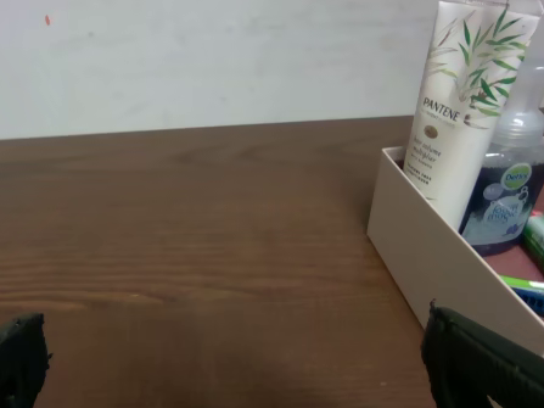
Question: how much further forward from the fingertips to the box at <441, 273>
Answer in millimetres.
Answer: 133 mm

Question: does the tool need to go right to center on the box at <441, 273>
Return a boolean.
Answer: true

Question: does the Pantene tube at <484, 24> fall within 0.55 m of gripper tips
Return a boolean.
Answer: true

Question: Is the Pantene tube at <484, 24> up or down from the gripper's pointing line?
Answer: up

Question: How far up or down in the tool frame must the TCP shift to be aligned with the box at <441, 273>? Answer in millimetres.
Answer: down 86 mm

